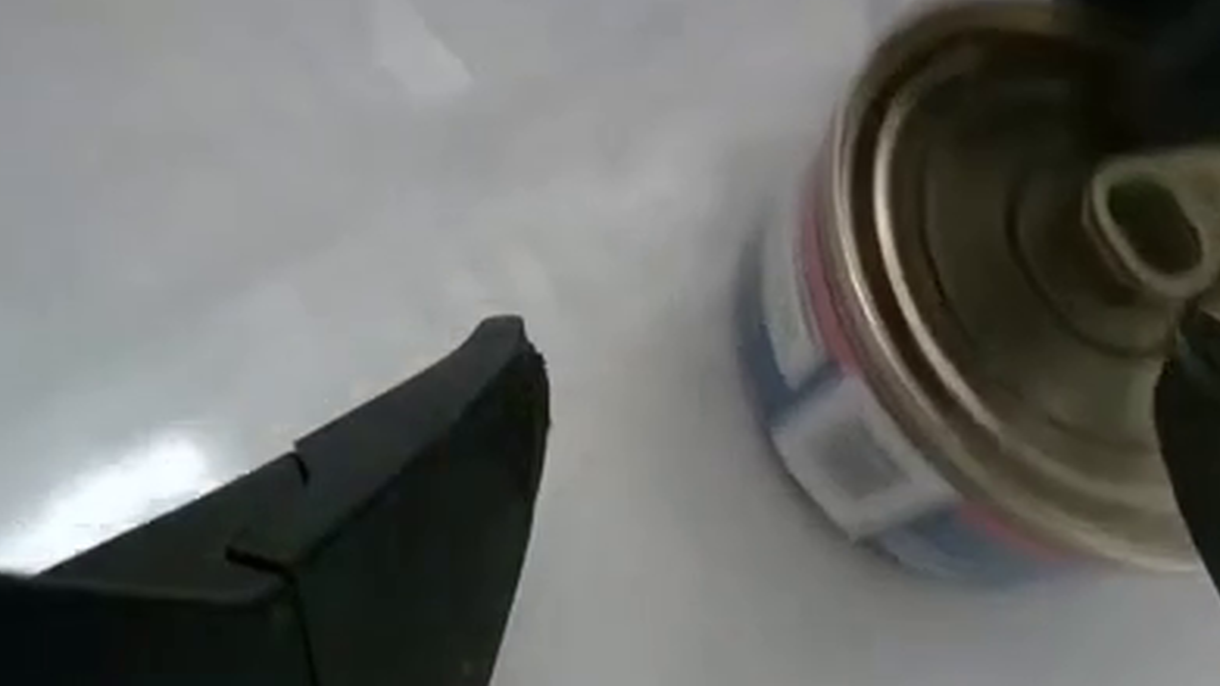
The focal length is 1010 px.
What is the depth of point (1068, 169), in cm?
15.9
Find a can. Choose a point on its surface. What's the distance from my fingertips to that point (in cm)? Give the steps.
Where the fingertips would meet: pixel (852, 373), depth: about 11.0 cm
Can: pixel (975, 254), depth: about 14.5 cm
Forward = object depth - fingertip depth = 14.5 - 11.0 = 3.5 cm
Right of the fingertips: about 2.1 cm
Down from the fingertips: about -1.1 cm
Total distance = sqrt(forward^2 + right^2 + down^2) = sqrt(3.5^2 + 2.1^2 + (-1.1)^2) = 4.2 cm
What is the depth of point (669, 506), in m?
0.155
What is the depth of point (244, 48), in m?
0.164
